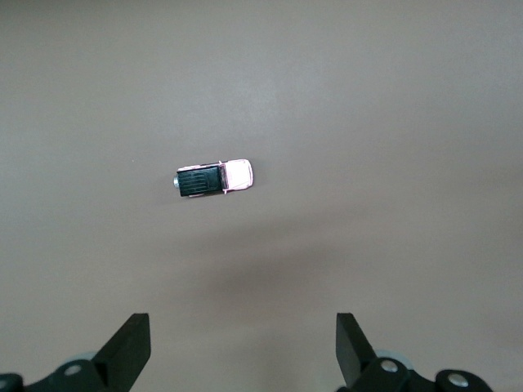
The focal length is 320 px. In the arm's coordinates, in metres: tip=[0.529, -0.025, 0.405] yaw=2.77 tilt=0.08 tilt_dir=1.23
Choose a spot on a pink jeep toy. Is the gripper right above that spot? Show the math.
Pink jeep toy: pixel (214, 179)
Spot straight below the gripper: (257, 195)
Offset right in the image ≈ -0.070 m
Offset up in the image ≈ 0.034 m
Image right, in the arm's axes = (cos(yaw), sin(yaw)) = (cos(2.77), sin(2.77)) = (-0.932, 0.363)
Image up, in the arm's axes = (-sin(yaw), cos(yaw)) = (-0.363, -0.932)
Move = offset right · image right + offset up · image up = -0.070 · (-0.932, 0.363) + 0.034 · (-0.363, -0.932) = (0.053, -0.057) m
Target = tip + move = (0.529, -0.025) + (0.053, -0.057) = (0.582, -0.082) m
Length of the move = √(0.053² + (-0.057)²) = 0.078 m
Lined up (within 0.02 m)? 0.078 ≥ 0.02, so no
